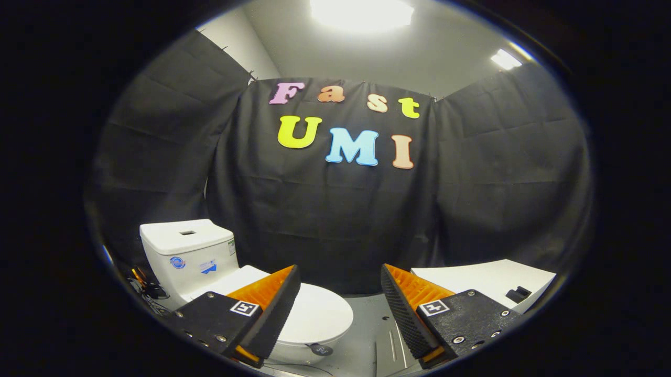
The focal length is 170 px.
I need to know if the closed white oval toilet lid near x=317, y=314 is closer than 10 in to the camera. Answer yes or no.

No

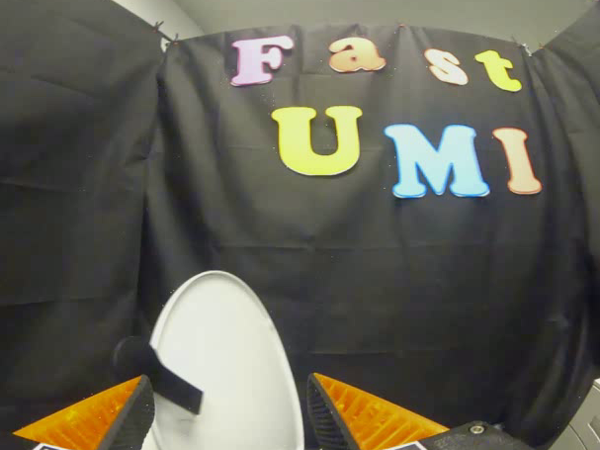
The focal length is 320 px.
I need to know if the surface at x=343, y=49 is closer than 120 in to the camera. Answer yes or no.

Yes

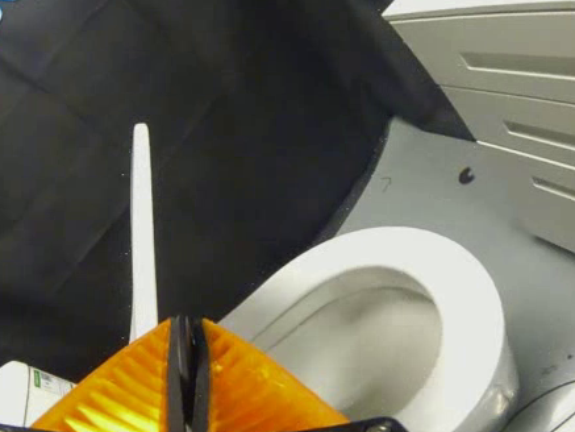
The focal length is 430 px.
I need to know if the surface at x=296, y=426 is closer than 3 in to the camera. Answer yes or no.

No

